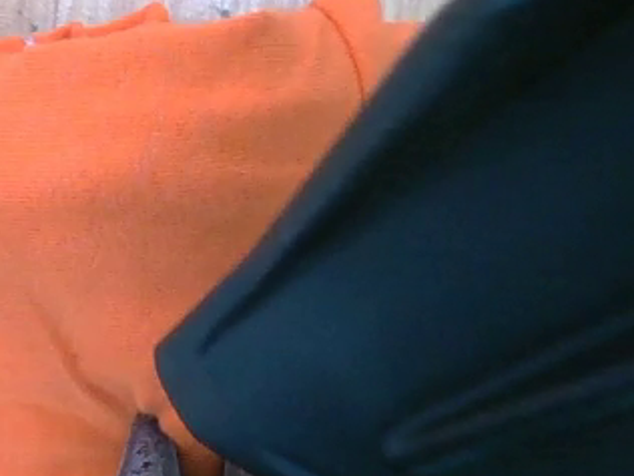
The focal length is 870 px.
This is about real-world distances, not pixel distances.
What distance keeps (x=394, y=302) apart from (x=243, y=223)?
4.3 cm

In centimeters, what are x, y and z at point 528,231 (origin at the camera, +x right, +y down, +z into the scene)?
(1.4, 0.0, 6.2)

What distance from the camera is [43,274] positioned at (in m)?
0.12

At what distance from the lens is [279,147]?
11.4 cm

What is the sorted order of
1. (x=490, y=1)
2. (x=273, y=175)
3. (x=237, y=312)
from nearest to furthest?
(x=490, y=1), (x=237, y=312), (x=273, y=175)

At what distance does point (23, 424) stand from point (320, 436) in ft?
0.21

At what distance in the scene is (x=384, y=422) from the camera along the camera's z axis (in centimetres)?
8.2

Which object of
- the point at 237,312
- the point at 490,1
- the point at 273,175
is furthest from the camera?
the point at 273,175

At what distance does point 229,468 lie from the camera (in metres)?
0.11

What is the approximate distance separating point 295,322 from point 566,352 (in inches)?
1.10

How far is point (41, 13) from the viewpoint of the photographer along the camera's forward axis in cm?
15.7

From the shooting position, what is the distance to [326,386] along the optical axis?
0.09m

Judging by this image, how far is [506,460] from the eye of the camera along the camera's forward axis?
0.244ft

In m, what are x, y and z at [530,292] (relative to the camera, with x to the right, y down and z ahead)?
(0.015, 0.004, 0.064)

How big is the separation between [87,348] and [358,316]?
5.7cm

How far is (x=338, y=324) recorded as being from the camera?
0.08 m

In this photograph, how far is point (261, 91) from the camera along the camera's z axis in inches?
4.43

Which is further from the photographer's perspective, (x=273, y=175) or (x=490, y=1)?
(x=273, y=175)

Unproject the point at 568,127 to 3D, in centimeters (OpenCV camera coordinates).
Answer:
(1.5, -0.7, 5.7)

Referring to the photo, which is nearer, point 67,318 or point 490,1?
point 490,1

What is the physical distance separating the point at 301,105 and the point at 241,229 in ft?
0.06

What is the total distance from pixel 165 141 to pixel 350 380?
0.141 feet
